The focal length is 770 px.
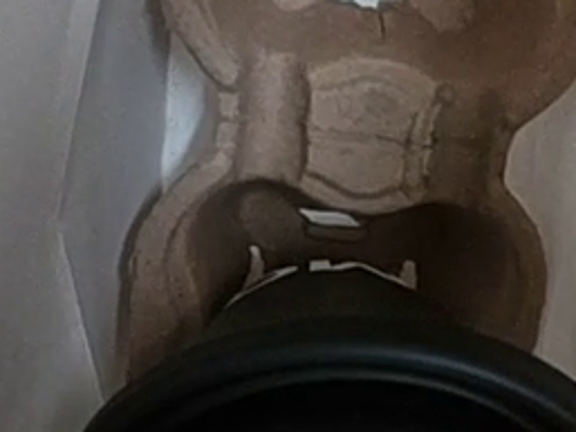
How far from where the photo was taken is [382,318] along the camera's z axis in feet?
0.28

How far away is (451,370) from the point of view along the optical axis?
83 mm

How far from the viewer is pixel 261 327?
8.7cm

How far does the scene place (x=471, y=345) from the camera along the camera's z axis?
85 millimetres

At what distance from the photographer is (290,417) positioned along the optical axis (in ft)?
0.27

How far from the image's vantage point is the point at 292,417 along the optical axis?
0.08 meters
